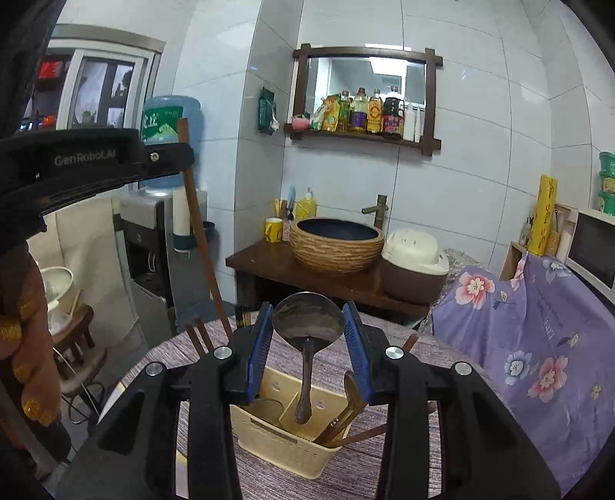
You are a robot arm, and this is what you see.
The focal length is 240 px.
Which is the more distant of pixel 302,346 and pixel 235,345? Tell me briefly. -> Between pixel 302,346 and pixel 235,345, the one lying at greater depth is pixel 302,346.
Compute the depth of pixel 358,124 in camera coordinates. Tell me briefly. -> From the viewpoint of this photo, pixel 358,124 is 37.1 in away.
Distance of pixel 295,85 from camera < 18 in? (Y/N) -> N
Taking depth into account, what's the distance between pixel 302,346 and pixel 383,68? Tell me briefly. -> Pixel 383,68 lies at a distance from pixel 302,346 of about 50.2 in.
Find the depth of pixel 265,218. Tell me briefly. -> Relative to the camera, pixel 265,218 sits at a depth of 45.7 in.
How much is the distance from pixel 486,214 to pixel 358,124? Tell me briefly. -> As the crow flies, pixel 486,214 to pixel 358,124 is 29.8 in.
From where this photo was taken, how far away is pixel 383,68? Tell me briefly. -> Pixel 383,68 appears at a camera distance of 34.8 in.
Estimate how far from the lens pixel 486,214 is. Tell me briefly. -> Pixel 486,214 appears at a camera distance of 35.8 in.
